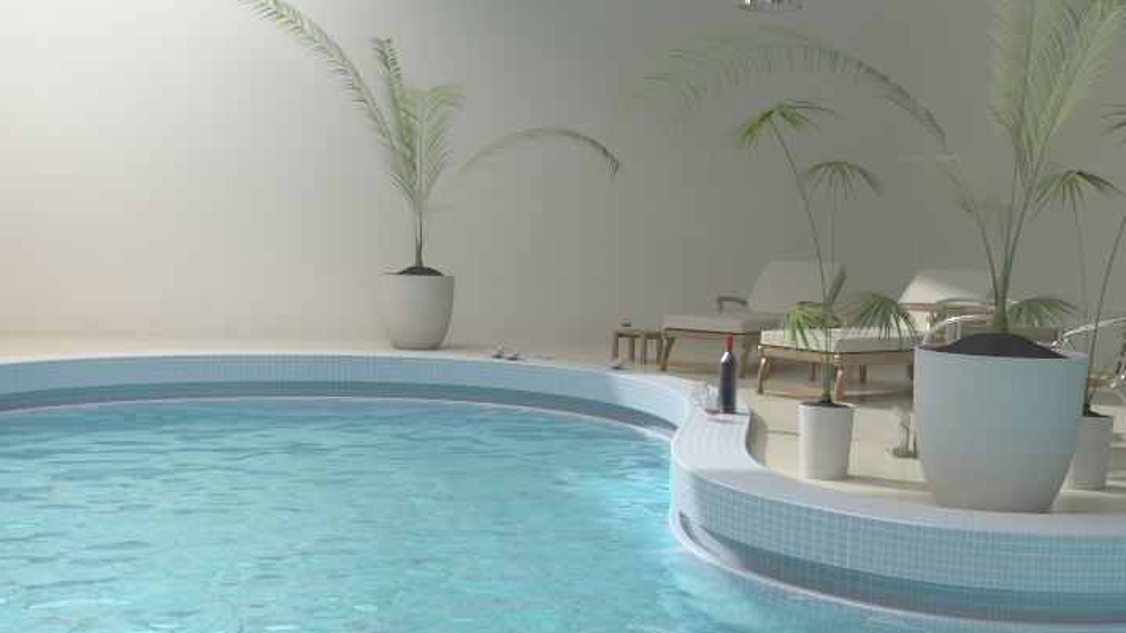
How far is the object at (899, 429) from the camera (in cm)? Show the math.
Edges: (900, 408), (900, 458)
True size ~ 25.2 cm
Apparent size = 458 - 408 = 50 px
Focal length ~ 1410 px
Depth = focal length * true size / apparent size = 1410 * 25.2 / 50 = 710.6 cm
